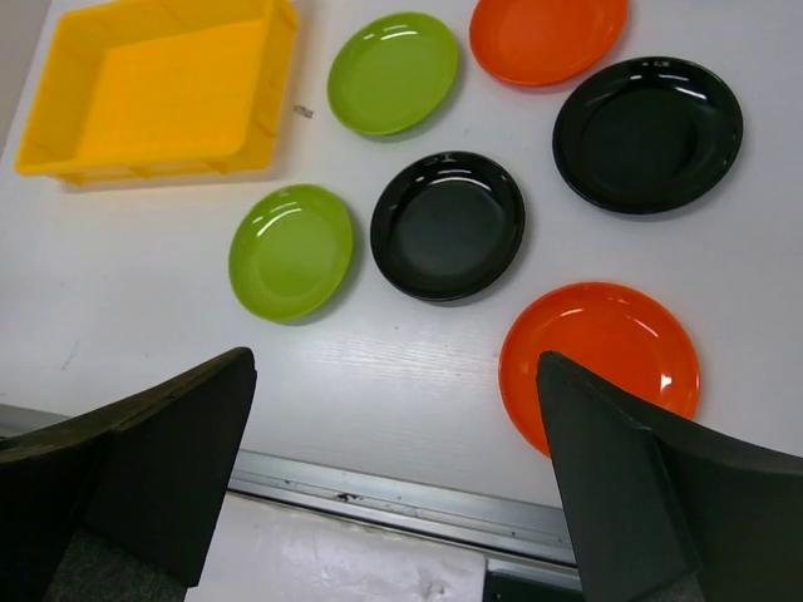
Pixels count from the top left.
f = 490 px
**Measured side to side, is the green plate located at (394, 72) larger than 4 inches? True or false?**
true

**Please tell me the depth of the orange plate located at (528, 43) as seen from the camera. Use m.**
Roughly 0.50 meters from the viewpoint.

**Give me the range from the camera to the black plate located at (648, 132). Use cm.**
Maybe 43 centimeters.

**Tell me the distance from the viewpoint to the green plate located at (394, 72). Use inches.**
21 inches from the camera.

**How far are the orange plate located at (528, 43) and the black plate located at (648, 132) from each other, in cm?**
Approximately 16 centimeters.

